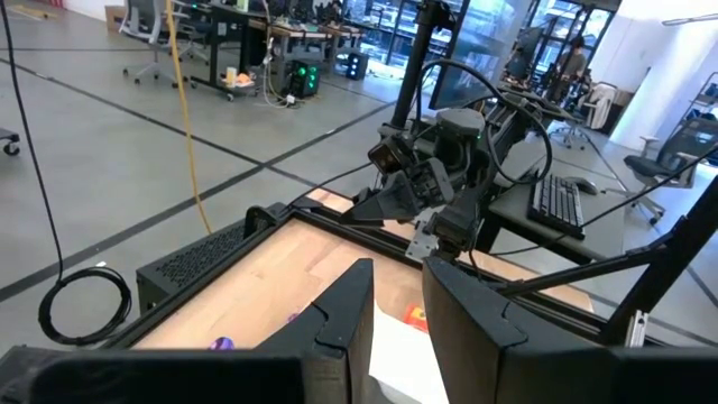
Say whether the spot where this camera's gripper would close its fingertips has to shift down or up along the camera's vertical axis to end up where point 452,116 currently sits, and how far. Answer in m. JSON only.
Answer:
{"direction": "up", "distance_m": 0.143}

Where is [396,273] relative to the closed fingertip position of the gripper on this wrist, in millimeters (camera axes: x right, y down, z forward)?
(65, 126, 672)

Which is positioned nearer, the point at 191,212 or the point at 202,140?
the point at 191,212

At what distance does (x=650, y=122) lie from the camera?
4.60 metres

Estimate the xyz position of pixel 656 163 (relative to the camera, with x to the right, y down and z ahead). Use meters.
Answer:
(3.271, -0.470, 3.981)

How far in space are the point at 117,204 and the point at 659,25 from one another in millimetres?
6015

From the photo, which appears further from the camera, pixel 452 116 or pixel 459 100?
pixel 459 100

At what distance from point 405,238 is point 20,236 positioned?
2.01 meters

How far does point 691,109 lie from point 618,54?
42.48 inches

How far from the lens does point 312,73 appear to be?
4896mm

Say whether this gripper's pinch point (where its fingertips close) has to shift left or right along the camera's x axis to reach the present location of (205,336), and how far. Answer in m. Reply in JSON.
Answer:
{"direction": "left", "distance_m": 0.242}

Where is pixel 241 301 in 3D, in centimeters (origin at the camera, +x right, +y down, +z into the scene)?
(-20.3, 16.1, 61.2)

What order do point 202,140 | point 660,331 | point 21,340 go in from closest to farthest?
point 21,340
point 660,331
point 202,140

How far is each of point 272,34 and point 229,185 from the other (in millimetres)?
2561

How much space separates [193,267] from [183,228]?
1.23 m

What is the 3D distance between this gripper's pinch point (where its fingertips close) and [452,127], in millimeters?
407

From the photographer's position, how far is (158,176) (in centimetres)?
255.8

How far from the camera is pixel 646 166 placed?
3.91m

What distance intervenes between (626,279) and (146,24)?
5.28 m

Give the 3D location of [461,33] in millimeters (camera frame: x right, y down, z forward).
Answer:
(265, -457, 957)

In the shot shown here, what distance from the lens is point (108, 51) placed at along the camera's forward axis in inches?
191.98

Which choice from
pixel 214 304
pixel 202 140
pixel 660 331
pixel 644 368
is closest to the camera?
pixel 644 368

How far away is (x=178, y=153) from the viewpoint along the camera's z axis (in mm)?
2928

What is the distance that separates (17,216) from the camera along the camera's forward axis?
6.230 ft

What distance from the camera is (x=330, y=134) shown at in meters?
4.07

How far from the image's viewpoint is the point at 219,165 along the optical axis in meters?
2.88

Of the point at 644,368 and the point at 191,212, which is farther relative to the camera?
the point at 191,212
